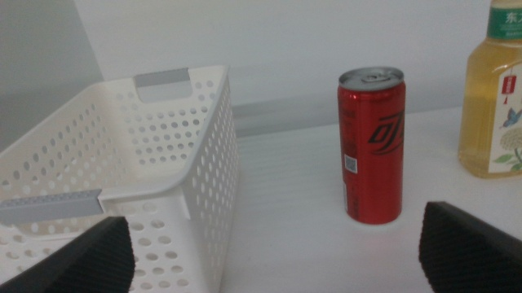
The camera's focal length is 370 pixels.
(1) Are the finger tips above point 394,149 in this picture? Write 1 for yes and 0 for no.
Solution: 0
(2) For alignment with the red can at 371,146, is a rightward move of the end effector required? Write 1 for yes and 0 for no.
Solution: 1
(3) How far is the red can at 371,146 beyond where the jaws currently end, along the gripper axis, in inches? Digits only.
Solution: 7.8
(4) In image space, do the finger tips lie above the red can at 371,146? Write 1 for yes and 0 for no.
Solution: 0
